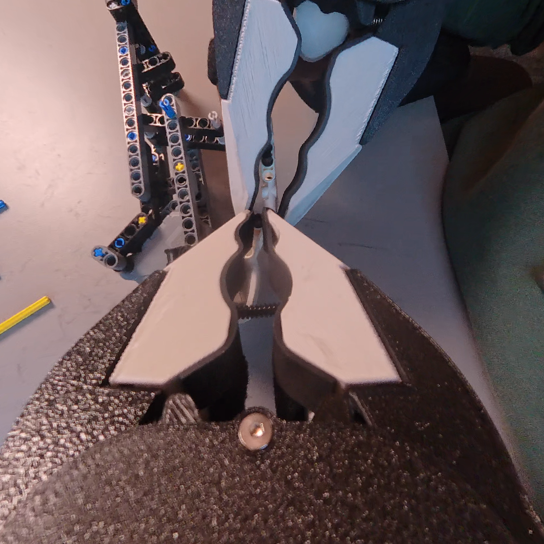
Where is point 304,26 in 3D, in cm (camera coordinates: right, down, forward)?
(1.5, -11.7, 12.9)

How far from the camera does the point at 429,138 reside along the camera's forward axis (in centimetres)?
25.3

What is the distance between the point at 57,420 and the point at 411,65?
167mm

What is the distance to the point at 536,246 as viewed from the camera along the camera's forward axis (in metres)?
0.174

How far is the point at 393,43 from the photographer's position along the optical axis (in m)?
0.117

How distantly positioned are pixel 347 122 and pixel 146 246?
14.8cm

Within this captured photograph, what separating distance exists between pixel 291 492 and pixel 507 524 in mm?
33

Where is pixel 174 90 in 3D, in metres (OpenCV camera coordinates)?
(-0.063, -0.119, 0.178)

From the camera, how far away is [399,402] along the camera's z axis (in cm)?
6.5

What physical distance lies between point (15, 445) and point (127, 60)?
7.36 inches

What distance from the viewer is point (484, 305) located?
20.0cm

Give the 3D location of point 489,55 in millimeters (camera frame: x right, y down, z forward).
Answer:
(321, -322, 416)

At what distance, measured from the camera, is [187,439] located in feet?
0.176

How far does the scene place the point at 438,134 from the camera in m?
0.255

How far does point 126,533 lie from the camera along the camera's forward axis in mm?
44

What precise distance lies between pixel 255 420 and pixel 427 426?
33 mm

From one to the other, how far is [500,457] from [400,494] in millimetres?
23

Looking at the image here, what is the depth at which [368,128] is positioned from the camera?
5.15 inches
